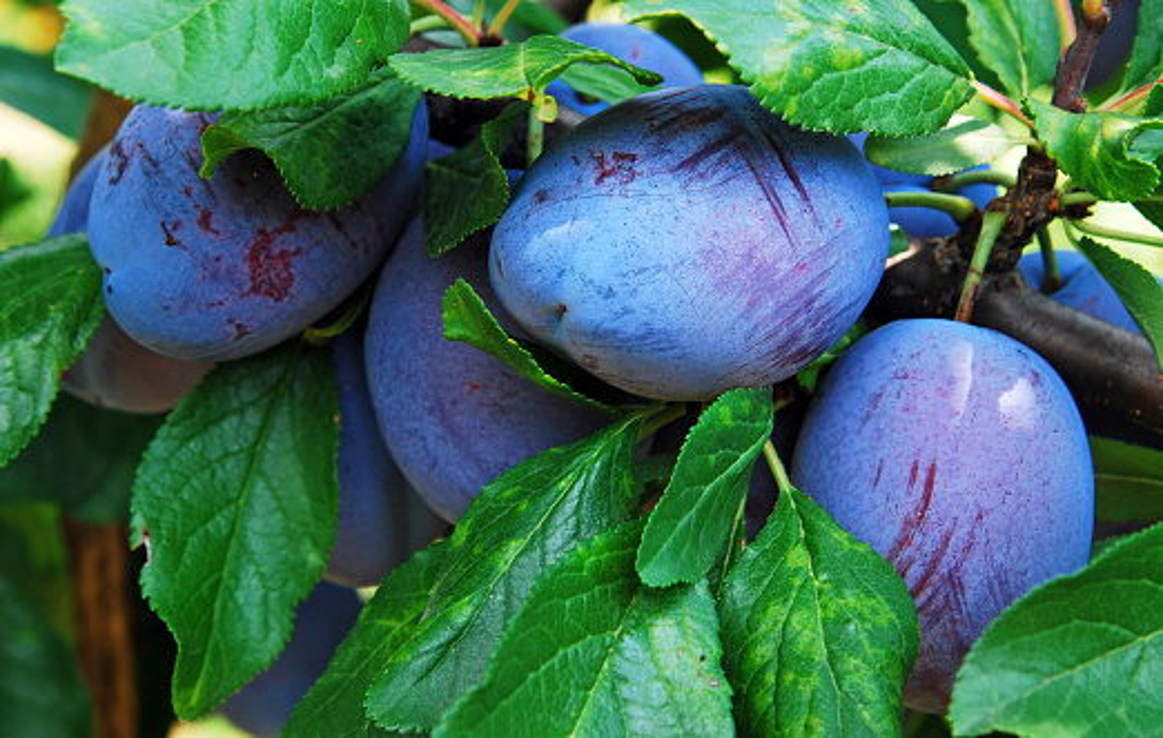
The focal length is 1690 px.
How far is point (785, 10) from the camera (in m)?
0.186
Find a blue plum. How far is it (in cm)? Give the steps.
Location: (691, 246)
Opposite edges: (491, 259), (887, 228)
Apparent size = sqrt((887 - 491)**2 + (259 - 228)**2) = 397 px
Actual size ~ 4.5 cm
Depth = focal length * actual size / apparent size = 1690 * 4.5 / 397 = 19.2 cm
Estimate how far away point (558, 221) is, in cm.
18.9
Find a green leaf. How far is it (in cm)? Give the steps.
Location: (239, 516)
Opposite edges: (194, 716), (284, 346)
Apparent size = sqrt((284 - 194)**2 + (716 - 346)**2) = 381 px
Actual size ~ 5.1 cm
Depth = focal length * actual size / apparent size = 1690 * 5.1 / 381 = 22.6 cm
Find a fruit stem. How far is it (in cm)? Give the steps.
Location: (981, 259)
Opposite edges: (961, 322), (1003, 204)
Apparent size = sqrt((1003 - 961)**2 + (322 - 204)**2) = 125 px
Actual size ~ 1.6 cm
Depth = focal length * actual size / apparent size = 1690 * 1.6 / 125 = 21.6 cm
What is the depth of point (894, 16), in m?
0.195
